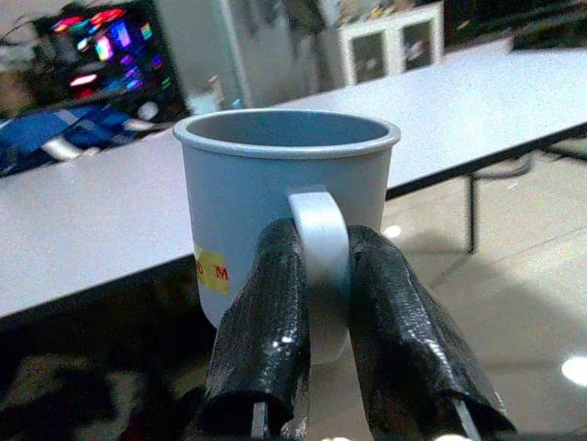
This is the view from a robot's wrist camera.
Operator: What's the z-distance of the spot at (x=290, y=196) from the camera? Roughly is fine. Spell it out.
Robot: ten centimetres
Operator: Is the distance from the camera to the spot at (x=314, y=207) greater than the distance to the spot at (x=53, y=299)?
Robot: no
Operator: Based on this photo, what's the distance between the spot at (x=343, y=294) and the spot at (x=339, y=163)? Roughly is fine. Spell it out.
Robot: four centimetres
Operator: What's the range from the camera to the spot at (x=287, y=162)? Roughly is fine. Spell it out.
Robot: ten centimetres
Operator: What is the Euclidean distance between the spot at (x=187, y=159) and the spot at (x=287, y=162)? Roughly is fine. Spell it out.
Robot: four centimetres
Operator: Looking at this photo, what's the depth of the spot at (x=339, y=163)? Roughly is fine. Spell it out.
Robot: ten centimetres
